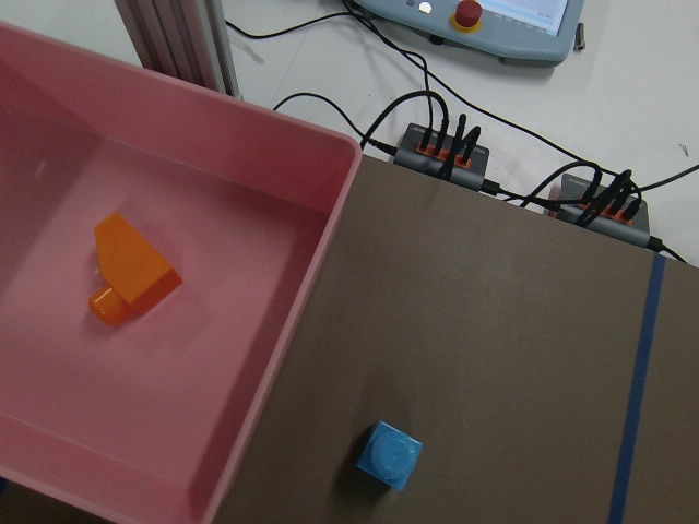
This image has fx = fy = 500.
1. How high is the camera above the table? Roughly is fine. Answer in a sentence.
It's 37 centimeters up.
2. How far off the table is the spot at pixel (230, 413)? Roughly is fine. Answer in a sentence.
Its height is 0 centimeters.
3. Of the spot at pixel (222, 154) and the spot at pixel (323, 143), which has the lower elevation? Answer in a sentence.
It's the spot at pixel (222, 154).
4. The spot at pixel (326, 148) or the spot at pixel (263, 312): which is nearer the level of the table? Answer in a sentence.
It's the spot at pixel (263, 312).
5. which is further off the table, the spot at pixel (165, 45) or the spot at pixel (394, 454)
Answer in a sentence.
It's the spot at pixel (165, 45).
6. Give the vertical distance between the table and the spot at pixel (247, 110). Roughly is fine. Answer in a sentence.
It's 10 centimeters up.
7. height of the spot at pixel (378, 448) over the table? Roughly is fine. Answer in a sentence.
Its height is 5 centimeters.
